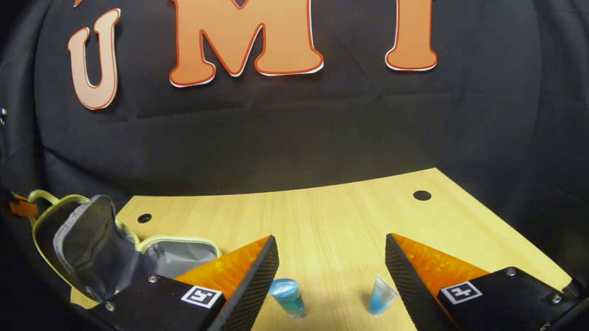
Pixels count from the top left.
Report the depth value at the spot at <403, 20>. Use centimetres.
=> 41.1
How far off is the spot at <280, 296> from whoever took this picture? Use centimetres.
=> 25.7
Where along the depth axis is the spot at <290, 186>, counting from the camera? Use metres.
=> 0.690
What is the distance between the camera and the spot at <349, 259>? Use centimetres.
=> 44.0
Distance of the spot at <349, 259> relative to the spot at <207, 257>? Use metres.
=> 0.296
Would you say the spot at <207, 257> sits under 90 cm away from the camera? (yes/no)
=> yes
